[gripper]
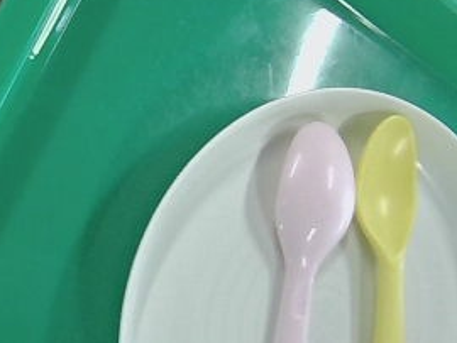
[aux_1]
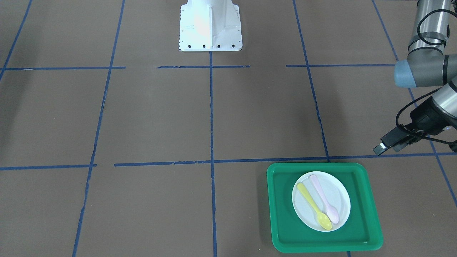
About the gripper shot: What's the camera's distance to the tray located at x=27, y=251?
It's about 282 mm away.
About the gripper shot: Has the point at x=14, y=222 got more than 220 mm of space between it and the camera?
yes
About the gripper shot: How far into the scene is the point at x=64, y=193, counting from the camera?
291 mm.
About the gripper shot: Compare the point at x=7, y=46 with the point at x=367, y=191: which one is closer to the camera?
Should be the point at x=7, y=46.
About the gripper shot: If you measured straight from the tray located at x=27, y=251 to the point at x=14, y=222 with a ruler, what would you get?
About 12 mm.
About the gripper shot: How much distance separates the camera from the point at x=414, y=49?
It's about 359 mm away.
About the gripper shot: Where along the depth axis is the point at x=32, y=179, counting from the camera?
The depth is 286 mm.
